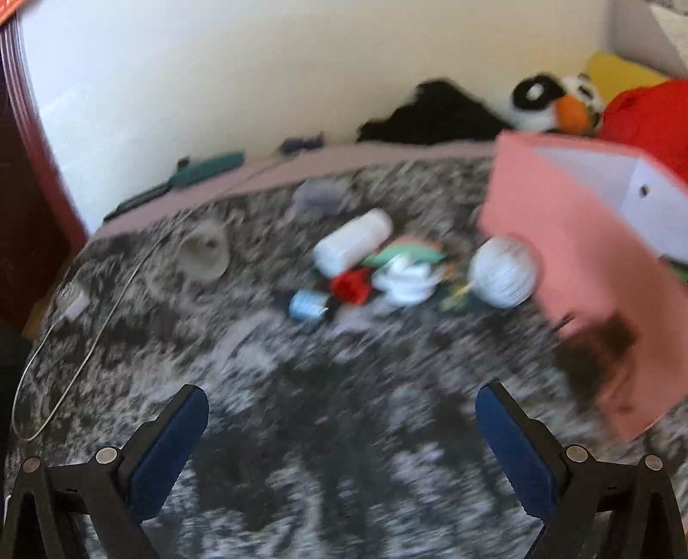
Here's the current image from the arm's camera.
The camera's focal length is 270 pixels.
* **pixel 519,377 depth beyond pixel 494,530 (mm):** 79
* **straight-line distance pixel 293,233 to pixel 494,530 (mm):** 375
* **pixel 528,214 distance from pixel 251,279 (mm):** 304
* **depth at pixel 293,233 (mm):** 380
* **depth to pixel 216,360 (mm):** 254
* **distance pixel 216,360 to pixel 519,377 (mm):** 263
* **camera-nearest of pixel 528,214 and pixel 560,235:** pixel 560,235
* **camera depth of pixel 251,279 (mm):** 329
